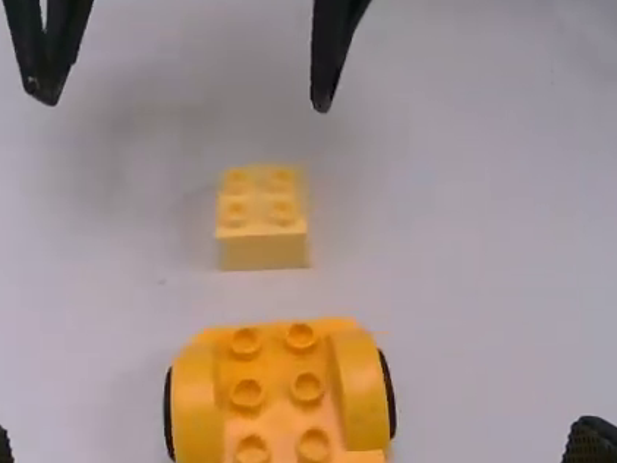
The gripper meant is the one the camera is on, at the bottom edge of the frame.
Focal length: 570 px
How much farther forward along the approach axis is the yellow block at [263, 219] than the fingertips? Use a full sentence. For the fingertips to be even with the yellow block at [263, 219], the arm must advance 11.9 centimeters.
